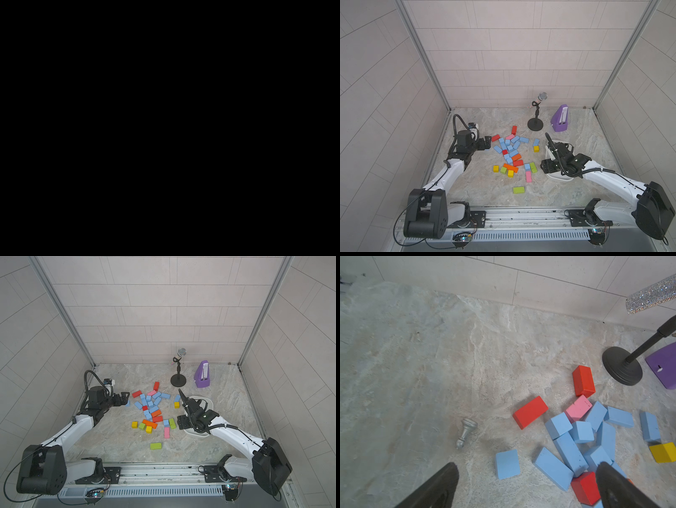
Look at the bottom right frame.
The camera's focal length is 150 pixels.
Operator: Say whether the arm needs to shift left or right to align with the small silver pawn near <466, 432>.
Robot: Left!
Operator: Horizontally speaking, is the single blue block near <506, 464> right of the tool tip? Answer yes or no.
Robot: No.
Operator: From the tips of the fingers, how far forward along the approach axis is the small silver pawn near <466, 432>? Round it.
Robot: 9 cm along the approach axis.
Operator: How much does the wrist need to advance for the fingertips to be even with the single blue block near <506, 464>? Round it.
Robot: Approx. 6 cm.
